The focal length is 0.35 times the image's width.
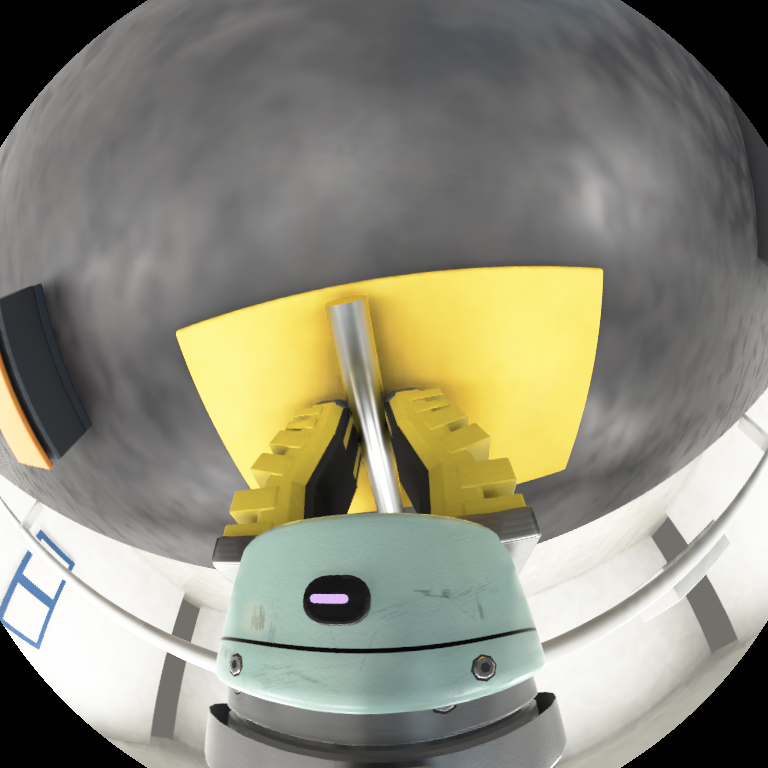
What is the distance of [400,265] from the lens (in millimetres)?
103

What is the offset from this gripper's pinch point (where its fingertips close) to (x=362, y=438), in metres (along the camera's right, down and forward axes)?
(-0.004, 0.001, 0.002)

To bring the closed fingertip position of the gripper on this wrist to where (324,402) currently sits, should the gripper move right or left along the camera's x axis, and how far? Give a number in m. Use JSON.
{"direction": "left", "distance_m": 0.021}

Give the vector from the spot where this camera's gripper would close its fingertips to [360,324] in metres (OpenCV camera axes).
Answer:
(-0.003, -0.044, -0.022)

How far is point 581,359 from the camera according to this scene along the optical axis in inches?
4.78

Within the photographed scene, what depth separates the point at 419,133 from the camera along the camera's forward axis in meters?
0.08

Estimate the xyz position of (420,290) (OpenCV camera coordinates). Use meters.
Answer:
(0.015, -0.038, 0.104)

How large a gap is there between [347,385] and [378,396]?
0.01 m

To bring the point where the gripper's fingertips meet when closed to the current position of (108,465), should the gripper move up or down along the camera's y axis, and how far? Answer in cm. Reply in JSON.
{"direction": "down", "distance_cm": 5.4}

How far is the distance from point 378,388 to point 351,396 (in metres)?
0.01

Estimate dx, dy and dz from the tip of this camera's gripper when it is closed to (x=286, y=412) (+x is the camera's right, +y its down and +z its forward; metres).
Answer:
(-0.043, -0.009, 0.012)

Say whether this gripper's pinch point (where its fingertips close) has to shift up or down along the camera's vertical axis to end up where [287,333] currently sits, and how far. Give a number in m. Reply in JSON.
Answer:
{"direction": "up", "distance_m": 0.045}

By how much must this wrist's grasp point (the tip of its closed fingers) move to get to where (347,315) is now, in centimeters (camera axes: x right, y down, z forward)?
(-0.7, -4.7, -2.5)

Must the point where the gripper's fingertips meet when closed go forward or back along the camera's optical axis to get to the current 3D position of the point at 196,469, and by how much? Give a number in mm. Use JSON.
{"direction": "forward", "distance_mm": 36}

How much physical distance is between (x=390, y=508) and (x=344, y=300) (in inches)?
4.36

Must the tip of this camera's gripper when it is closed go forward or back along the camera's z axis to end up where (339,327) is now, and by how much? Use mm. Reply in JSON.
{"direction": "back", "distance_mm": 22}

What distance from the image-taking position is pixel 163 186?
2.90 inches

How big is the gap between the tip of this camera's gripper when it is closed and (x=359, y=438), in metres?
0.007

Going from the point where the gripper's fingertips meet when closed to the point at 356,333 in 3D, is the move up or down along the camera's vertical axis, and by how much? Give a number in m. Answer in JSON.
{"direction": "up", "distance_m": 0.041}

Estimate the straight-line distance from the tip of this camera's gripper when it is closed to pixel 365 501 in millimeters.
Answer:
68
